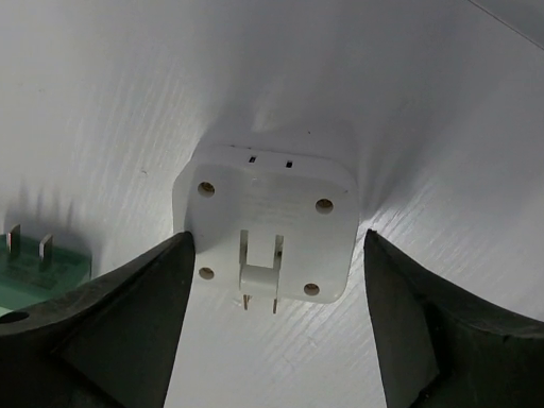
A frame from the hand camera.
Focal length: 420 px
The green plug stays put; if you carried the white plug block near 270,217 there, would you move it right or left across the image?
Left
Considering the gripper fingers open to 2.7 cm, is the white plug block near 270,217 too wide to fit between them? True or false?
True
